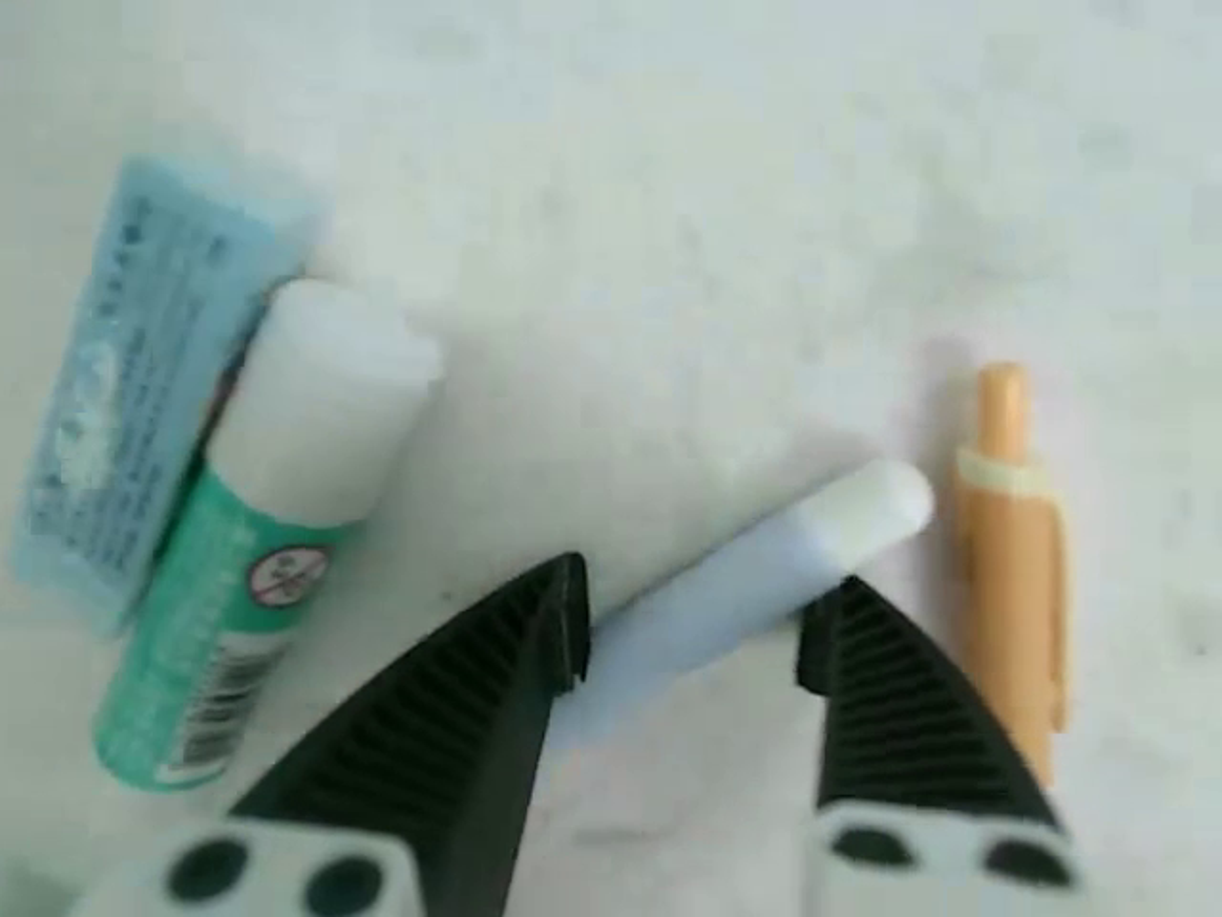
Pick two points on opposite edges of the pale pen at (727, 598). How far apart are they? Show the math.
True span ≈ 1.3 cm
Opposite edges: (702, 557), (752, 637)
Apparent span = √((752 − 702)² + (637 − 557)²) = 94 px
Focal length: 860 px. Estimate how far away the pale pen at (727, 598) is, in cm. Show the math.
Depth = focal length × true span / apparent span = 860 × 1.3 / 94 = 11.9 cm
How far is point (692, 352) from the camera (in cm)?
10.6
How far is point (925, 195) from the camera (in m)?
0.097
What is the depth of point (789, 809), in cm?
13.7
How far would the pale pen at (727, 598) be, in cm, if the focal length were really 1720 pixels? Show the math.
Depth = focal length × true span / apparent span = 1720 × 1.3 / 94 = 23.8 cm
